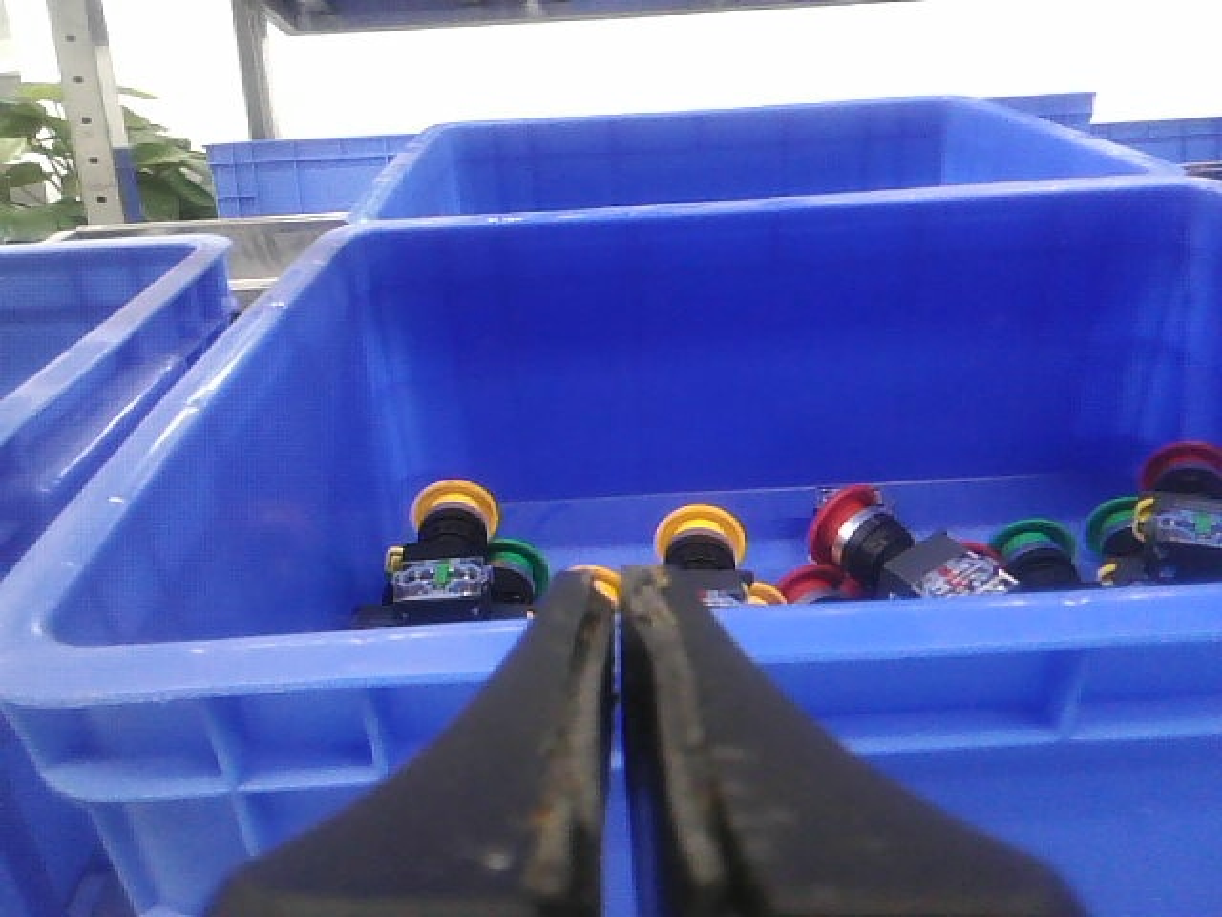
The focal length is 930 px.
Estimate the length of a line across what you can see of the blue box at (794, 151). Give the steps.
Actual span ≈ 43.5 cm
Edge pixels: (382, 174), (1083, 135)
Span in pixels = √((1083 − 382)² + (174 − 135)²) = 702 px
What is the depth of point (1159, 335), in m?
0.474
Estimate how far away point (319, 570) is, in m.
0.367
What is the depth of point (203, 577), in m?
0.267
